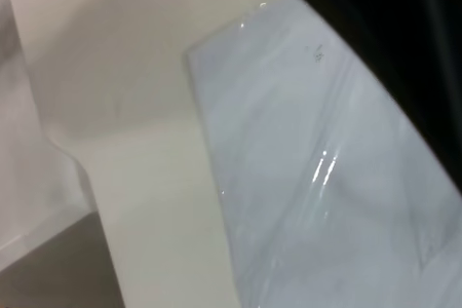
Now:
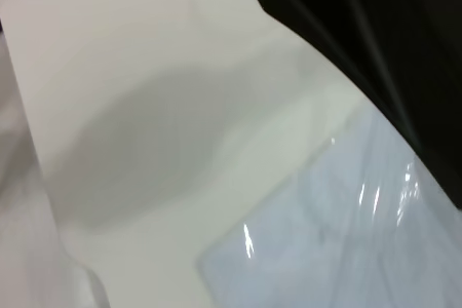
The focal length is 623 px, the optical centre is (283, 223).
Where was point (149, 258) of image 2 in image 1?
[141, 150]
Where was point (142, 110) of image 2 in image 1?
out of view
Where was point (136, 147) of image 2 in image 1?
[129, 19]
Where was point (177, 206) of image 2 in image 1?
[175, 92]
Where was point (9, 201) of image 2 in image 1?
out of view
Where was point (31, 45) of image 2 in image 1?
out of view
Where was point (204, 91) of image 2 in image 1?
out of view
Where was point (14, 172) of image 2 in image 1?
out of view
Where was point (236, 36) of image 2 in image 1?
out of view
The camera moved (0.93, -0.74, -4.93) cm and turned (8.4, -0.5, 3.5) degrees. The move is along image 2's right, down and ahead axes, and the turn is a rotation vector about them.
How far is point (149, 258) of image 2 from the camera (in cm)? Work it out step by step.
In image 1: (141, 150)
Lens distortion: small
With the camera's turn undone = (141, 150) rotated by (-8.4, 0.5, -3.5) degrees = (146, 250)
Parallax in y = 250 - 258 = -8 px, too small to triangulate
Depth by eye ≈ 42.8 cm
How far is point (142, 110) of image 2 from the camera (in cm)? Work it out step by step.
In image 1: out of view, so can't triangulate
Depth by eye ≈ 48.0 cm
